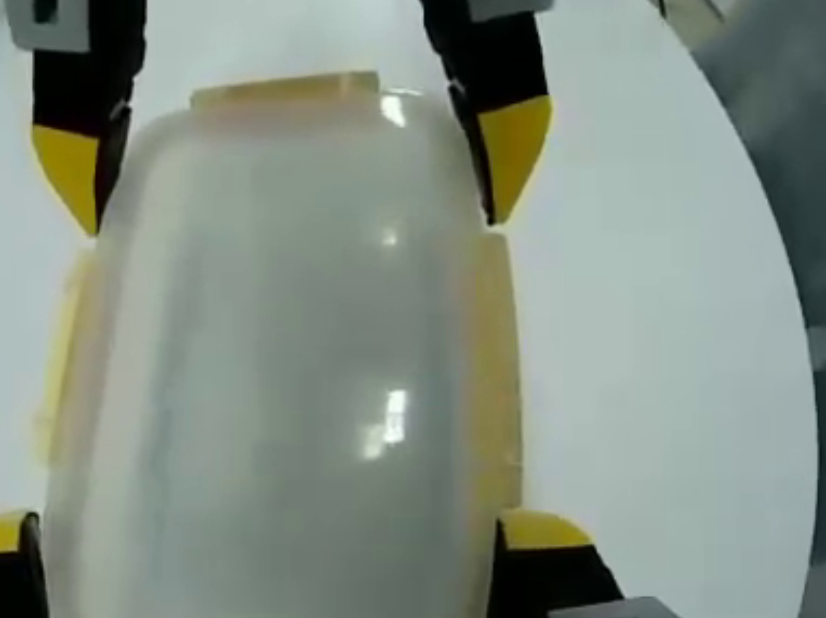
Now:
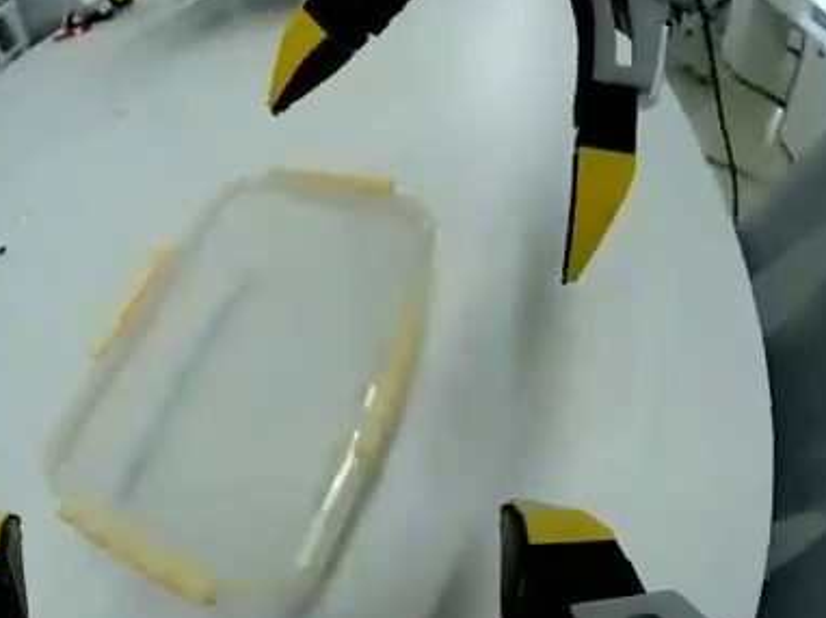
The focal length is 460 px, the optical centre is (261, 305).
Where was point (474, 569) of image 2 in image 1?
hidden
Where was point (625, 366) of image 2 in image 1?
[633, 237]
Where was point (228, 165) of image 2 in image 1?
hidden
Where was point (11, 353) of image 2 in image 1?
out of view
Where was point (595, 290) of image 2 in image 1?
[575, 154]
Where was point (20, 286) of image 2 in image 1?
out of view
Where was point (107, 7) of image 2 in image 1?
out of view
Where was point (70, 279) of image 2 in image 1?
out of view
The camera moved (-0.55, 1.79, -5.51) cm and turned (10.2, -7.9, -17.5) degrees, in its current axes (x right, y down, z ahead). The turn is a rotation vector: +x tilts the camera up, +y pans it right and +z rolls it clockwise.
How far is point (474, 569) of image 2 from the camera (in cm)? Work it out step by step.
In image 1: hidden, so can't triangulate
Depth by eye ≈ 15.7 cm
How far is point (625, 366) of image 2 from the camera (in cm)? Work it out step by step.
In image 1: (633, 237)
Lens distortion: too large to triangulate
Depth by eye ≈ 18.8 cm
